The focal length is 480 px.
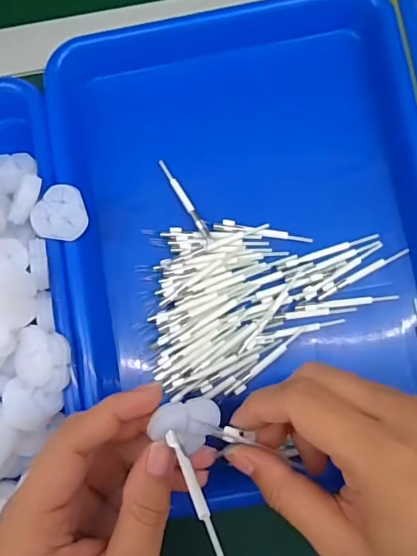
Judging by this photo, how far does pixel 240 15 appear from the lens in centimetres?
35.7

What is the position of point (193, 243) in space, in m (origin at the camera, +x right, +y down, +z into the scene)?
(-0.010, -0.024, 0.340)

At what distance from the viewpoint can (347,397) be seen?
218 mm

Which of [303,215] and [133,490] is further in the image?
[303,215]

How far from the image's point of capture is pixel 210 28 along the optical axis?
14.29 inches

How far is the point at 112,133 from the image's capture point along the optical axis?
1.206 feet

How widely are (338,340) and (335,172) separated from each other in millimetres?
126

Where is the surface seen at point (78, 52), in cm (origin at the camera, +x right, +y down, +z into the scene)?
(-9.1, -15.9, 35.4)

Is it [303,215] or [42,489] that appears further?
[303,215]

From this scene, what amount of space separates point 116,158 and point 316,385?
9.10 inches

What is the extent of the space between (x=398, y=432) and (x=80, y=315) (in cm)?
20.7

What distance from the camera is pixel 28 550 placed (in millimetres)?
209

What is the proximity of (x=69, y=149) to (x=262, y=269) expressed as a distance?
0.530 ft

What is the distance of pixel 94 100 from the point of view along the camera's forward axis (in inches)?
14.36

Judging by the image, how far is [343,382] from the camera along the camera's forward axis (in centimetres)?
23.0

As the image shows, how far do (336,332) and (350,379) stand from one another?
9.5 cm

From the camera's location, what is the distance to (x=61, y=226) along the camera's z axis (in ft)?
1.05

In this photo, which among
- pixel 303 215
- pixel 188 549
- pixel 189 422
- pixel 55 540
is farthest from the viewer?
pixel 303 215

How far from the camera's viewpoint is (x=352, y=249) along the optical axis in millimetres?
331

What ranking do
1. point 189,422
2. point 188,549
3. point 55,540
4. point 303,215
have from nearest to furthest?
point 55,540
point 189,422
point 188,549
point 303,215

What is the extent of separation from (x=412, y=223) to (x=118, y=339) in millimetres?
217

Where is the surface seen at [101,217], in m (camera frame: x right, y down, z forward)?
(-0.077, -0.043, 0.352)

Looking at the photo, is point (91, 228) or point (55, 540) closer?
point (55, 540)
